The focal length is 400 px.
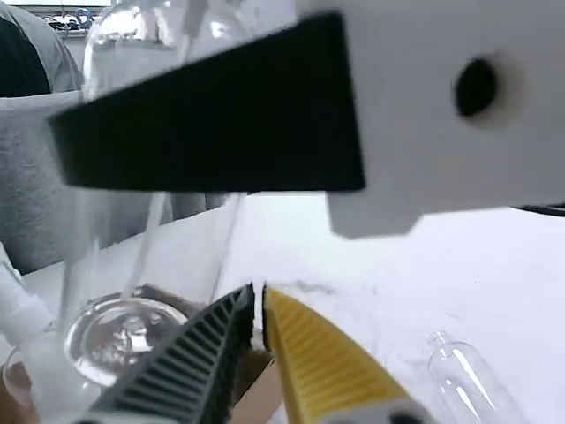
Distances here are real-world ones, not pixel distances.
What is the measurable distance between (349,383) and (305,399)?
0.011 metres

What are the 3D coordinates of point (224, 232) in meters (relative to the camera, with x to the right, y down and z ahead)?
(-0.078, 0.026, 0.524)

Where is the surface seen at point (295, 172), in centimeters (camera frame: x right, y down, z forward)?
(0.2, -0.7, 6.7)

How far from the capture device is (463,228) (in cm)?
52.1

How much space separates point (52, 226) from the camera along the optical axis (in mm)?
434

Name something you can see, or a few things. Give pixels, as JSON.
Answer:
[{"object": "bare clear bottle", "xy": [459, 371]}]

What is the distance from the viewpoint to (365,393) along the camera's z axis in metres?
0.086

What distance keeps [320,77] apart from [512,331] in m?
0.380

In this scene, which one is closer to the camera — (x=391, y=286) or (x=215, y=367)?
(x=215, y=367)

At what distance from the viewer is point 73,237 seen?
453 millimetres

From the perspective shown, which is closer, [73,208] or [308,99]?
[308,99]

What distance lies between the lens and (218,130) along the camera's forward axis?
6.7cm

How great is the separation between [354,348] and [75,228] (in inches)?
17.03

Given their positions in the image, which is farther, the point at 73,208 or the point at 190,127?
the point at 73,208

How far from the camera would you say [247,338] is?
0.118m

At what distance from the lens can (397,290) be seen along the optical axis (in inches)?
16.37

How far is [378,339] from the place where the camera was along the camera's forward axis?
360 millimetres

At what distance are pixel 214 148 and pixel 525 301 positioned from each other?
1.375 ft
